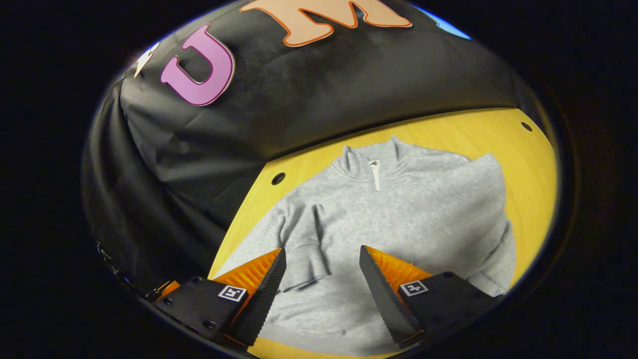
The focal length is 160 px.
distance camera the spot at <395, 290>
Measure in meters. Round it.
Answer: 0.07 meters from the camera.
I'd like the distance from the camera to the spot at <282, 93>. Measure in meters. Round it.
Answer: Close to 0.36 meters.
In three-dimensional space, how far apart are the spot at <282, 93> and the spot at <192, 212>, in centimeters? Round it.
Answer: I'd say 77 centimeters.
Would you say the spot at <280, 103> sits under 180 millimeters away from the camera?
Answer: no
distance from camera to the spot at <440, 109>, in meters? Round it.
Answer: Maybe 0.33 meters.
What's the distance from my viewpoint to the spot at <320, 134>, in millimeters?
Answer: Estimated at 485 millimeters.
